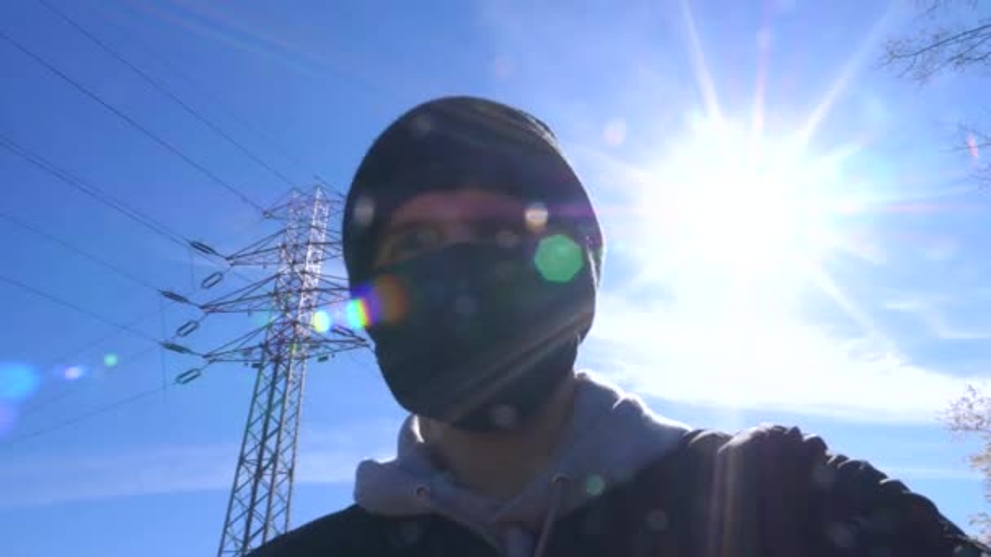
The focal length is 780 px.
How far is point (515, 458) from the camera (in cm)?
58.5
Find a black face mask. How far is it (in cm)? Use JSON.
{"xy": [478, 331], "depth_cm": 61.1}
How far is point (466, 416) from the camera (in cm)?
57.9
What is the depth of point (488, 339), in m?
0.610
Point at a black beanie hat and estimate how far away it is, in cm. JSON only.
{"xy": [463, 165], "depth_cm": 61.4}
